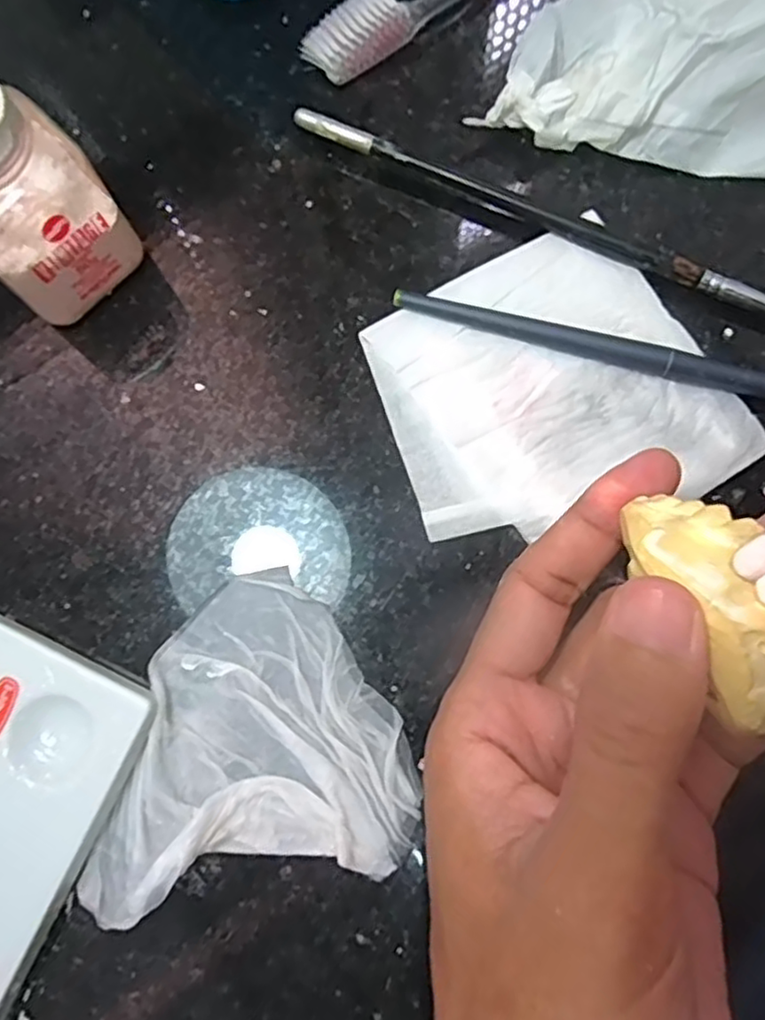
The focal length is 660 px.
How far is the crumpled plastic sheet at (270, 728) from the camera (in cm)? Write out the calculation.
Opposite edges: (282, 568), (106, 930)
Physical size ≈ 11.2 cm
Apparent size = √((282 - 106)² + (930 - 568)²) = 403 px
Depth = focal length · physical size / apparent size = 660 · 11.2 / 403 = 18.3 cm
